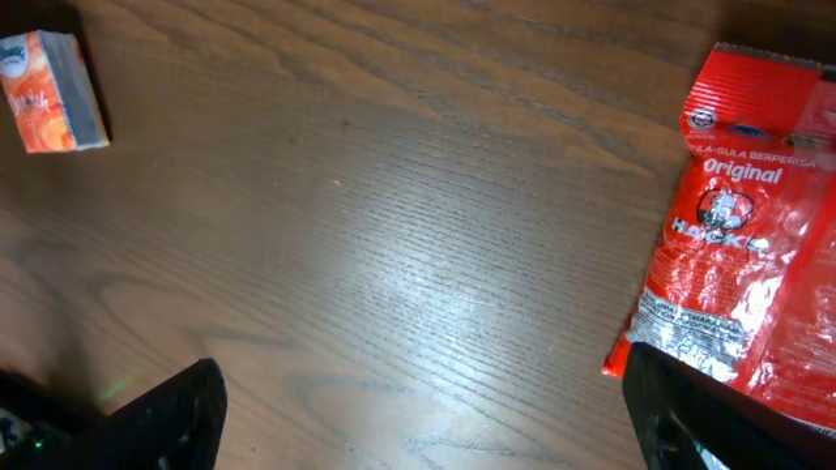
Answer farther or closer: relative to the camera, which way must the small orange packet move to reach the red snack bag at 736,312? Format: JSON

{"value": "closer"}

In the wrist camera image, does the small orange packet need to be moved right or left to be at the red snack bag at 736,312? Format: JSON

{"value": "right"}

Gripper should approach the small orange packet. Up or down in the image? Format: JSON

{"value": "up"}

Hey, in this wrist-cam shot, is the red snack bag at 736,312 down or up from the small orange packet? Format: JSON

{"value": "down"}

